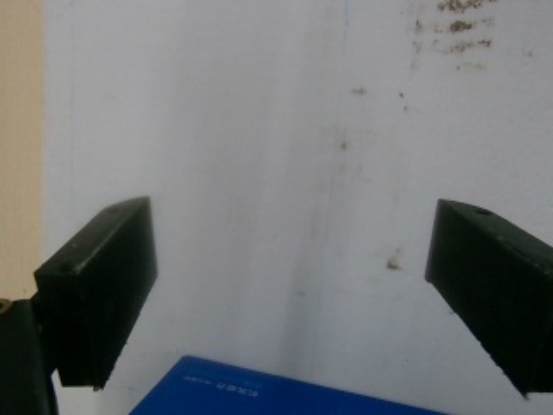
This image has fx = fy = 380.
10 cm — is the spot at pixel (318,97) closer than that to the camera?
No

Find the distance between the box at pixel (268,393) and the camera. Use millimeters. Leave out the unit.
226

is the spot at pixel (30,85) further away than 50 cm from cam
No

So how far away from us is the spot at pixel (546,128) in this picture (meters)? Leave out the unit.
0.205

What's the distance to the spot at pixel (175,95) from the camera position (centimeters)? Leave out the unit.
23.7

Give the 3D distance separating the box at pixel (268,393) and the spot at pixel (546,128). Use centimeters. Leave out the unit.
21.4

